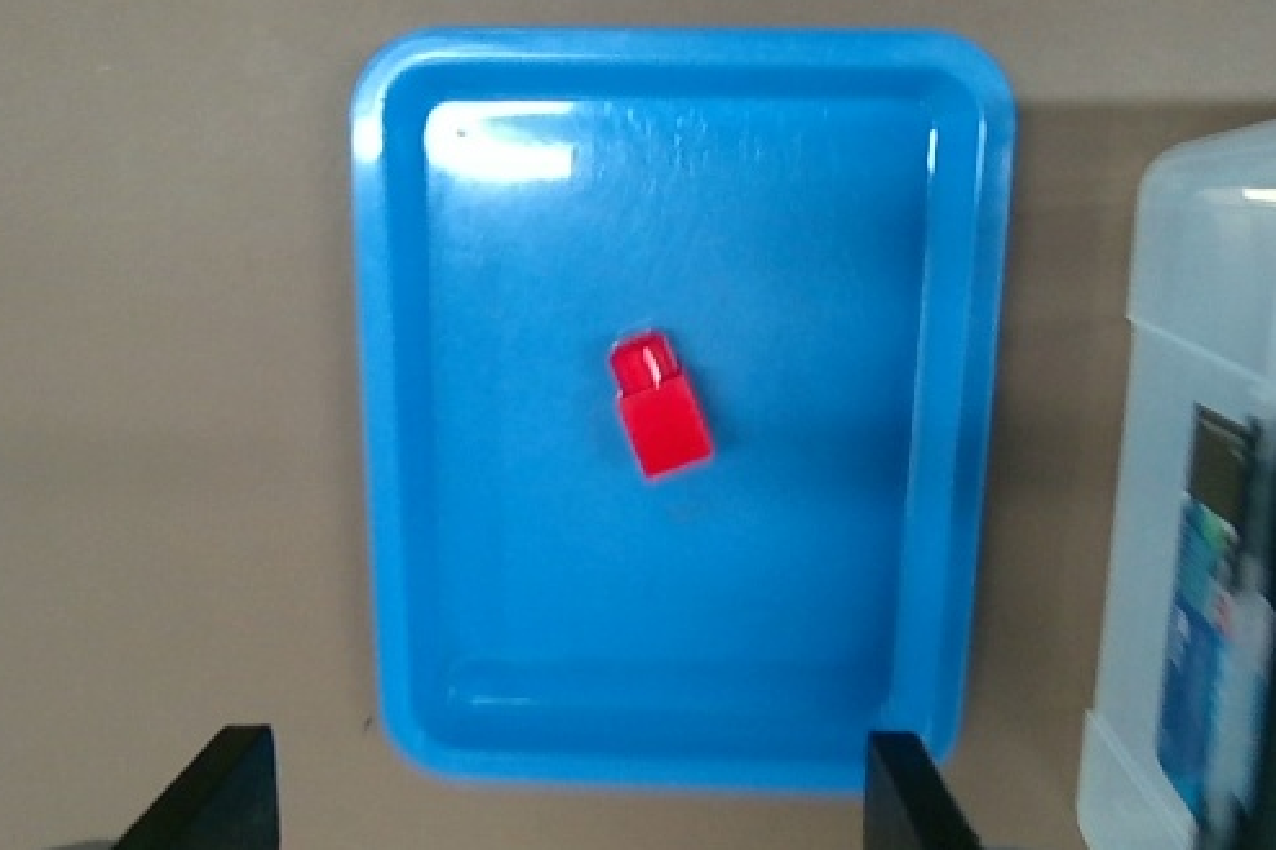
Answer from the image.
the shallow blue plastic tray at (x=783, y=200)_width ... 26.6 cm
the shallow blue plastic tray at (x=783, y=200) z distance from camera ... 42.6 cm
